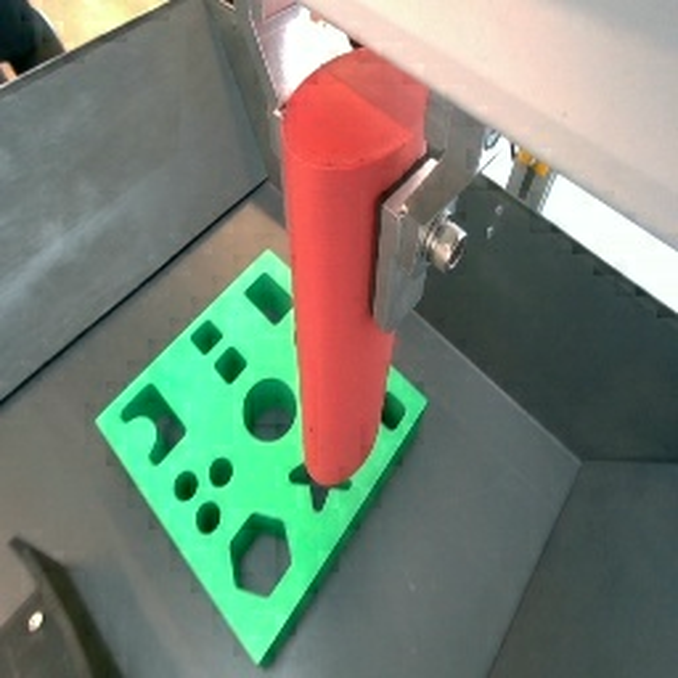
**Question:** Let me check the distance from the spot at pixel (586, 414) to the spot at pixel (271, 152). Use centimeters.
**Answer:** 46.4 centimeters

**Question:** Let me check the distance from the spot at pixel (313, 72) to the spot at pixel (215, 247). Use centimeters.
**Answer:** 45.4 centimeters

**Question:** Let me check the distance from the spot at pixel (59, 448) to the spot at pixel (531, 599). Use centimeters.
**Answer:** 48.0 centimeters

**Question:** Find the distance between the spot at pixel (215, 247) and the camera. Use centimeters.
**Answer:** 55.7 centimeters

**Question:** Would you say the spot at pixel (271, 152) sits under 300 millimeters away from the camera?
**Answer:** No

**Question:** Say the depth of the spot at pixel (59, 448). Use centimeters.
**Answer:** 43.2 centimeters

